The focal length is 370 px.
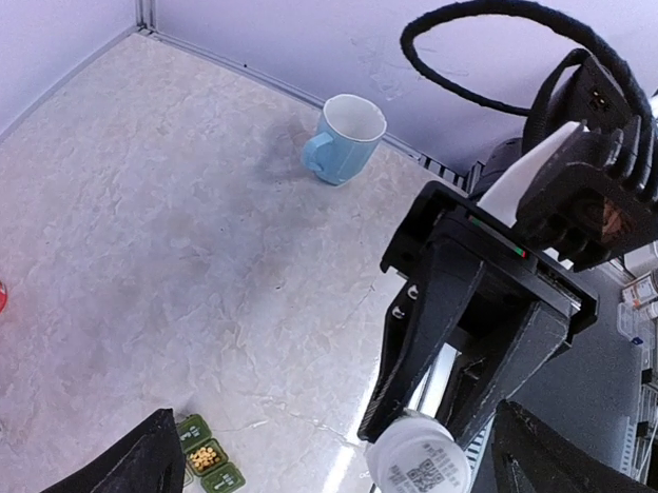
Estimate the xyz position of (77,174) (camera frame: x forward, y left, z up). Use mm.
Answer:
(431, 350, 100)

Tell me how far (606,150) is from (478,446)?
0.458 metres

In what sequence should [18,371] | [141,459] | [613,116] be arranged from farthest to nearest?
[18,371] → [613,116] → [141,459]

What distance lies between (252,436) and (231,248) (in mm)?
224

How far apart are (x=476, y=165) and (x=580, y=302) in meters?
0.555

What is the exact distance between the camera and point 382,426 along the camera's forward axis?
0.116 meters

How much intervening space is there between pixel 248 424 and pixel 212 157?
35.2cm

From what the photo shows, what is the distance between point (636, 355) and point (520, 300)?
0.711m

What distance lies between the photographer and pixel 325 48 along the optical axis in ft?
1.897

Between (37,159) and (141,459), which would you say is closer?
(141,459)

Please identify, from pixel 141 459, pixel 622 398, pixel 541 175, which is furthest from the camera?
pixel 622 398

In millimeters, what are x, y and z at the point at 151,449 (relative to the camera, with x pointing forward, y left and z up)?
(77, 45, -51)

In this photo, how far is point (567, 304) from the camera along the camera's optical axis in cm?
12.9

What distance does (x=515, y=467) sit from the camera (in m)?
0.079

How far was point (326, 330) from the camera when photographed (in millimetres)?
433

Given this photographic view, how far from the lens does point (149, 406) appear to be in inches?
13.46

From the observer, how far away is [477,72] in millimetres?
503

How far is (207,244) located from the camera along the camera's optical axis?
441 mm

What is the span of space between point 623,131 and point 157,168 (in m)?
0.510

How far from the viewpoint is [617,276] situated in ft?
2.047

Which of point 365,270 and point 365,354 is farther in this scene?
point 365,270

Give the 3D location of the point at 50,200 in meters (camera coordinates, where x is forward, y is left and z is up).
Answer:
(0.404, 0.377, 0.062)

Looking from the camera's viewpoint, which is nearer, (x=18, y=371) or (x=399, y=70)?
(x=18, y=371)
